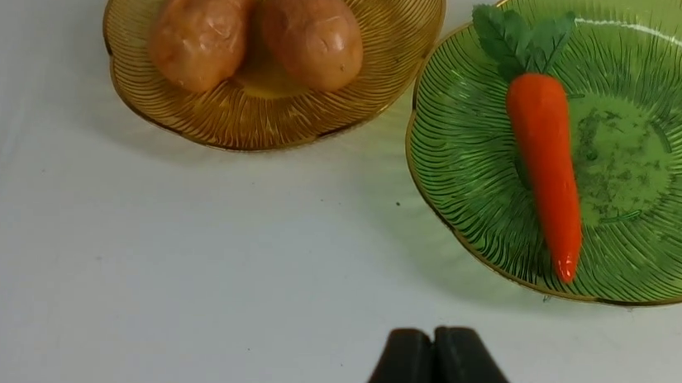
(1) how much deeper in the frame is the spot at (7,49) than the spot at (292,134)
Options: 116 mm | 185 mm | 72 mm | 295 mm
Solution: 116 mm
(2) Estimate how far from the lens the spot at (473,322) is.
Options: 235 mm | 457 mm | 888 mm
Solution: 457 mm
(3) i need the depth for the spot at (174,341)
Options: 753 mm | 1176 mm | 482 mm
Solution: 482 mm
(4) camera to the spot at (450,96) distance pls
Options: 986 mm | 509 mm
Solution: 509 mm
